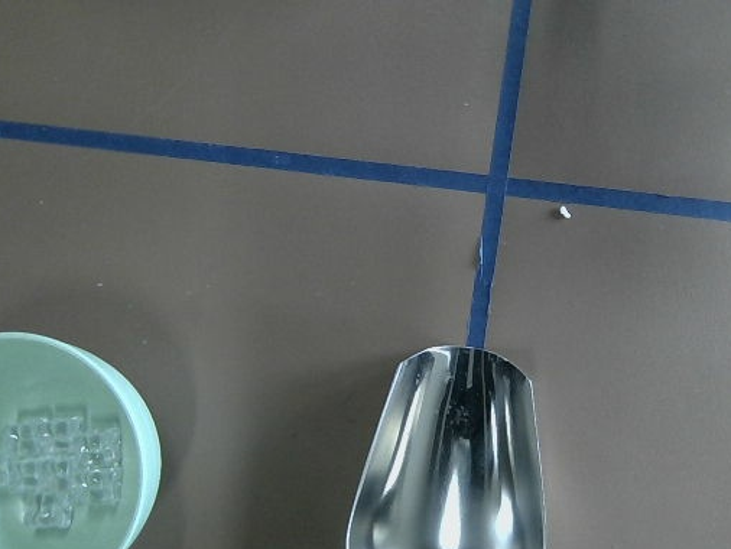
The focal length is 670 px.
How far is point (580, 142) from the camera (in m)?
0.359
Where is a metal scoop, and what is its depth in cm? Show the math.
Location: (447, 520)
Endpoints: (350, 520), (543, 520)
Span in pixels = 543 − 350 = 193 px
Actual span ≈ 9.7 cm
Distance from the camera = focal length × actual span ÷ span in pixels = 670 × 9.7 ÷ 193 = 33.7 cm
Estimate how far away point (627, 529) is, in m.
0.360
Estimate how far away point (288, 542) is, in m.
0.371
